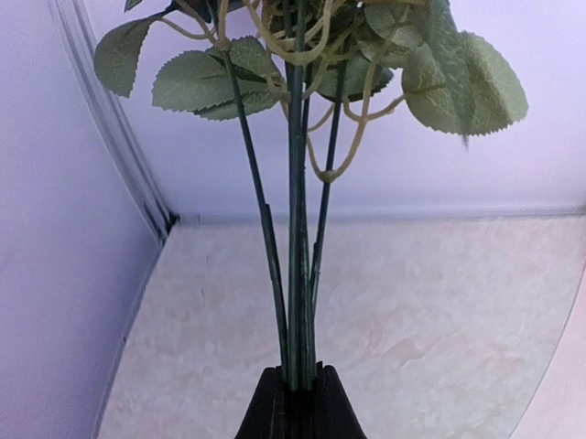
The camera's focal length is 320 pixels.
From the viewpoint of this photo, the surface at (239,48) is 112 mm away.
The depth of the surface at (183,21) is 303 mm.
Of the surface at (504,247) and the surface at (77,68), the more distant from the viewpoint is the surface at (504,247).
